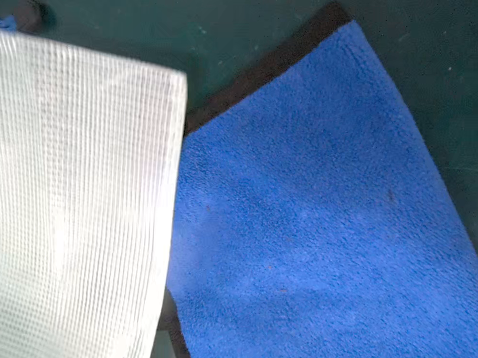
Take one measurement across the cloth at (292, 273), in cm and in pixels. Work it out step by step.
True span ≈ 15.0 cm
Opposite edges: (172, 330), (450, 200)
Span in pixels = √((450 - 172)² + (330 - 200)²) = 307 px
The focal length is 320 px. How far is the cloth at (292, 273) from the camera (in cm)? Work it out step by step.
Distance = focal length · true span / span in pixels = 320 · 15.0 / 307 = 15.6 cm
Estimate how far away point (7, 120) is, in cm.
16.6
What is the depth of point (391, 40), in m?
0.139
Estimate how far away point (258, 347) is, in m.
0.162
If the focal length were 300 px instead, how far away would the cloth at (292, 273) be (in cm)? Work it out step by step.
Distance = focal length · true span / span in pixels = 300 · 15.0 / 307 = 14.7 cm
